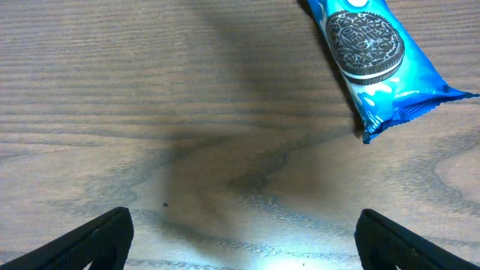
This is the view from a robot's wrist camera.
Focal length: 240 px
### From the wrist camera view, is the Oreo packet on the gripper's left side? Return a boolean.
False

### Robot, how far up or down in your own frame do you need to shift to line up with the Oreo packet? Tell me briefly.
Looks like 3.9 centimeters up.

